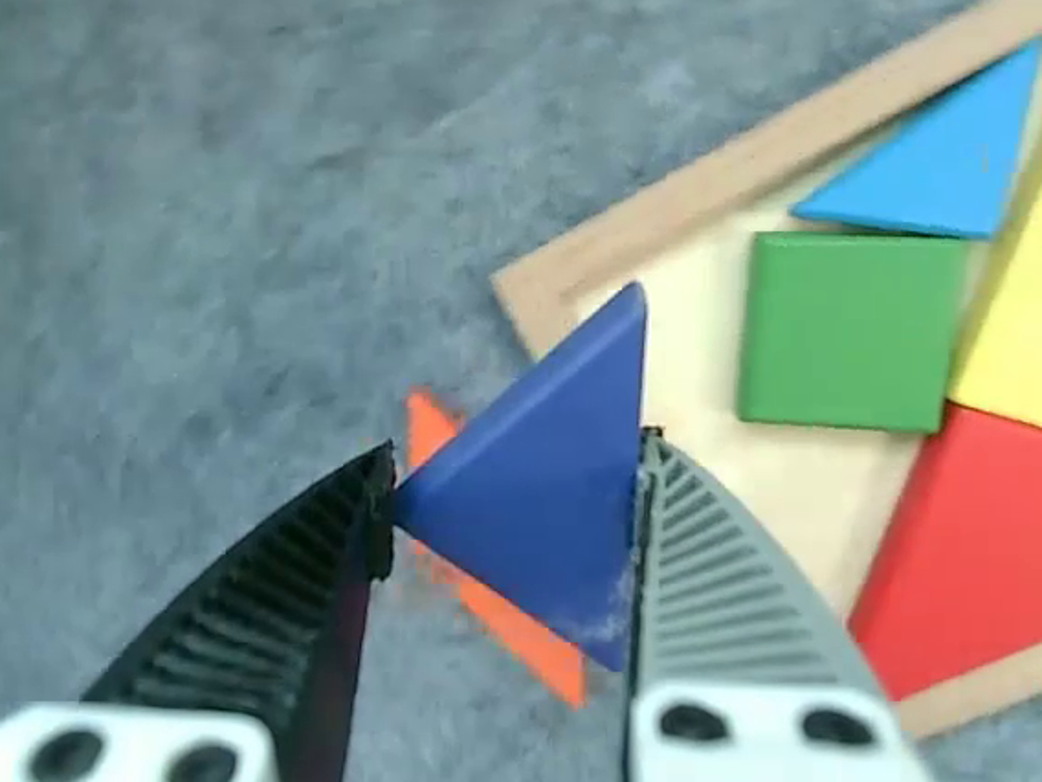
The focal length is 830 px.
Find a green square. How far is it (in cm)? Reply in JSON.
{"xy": [850, 312], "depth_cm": 15.1}
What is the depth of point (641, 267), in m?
0.162
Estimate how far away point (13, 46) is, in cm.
17.8
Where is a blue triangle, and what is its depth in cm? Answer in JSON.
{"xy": [940, 178], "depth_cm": 14.5}
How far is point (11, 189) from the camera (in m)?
0.183
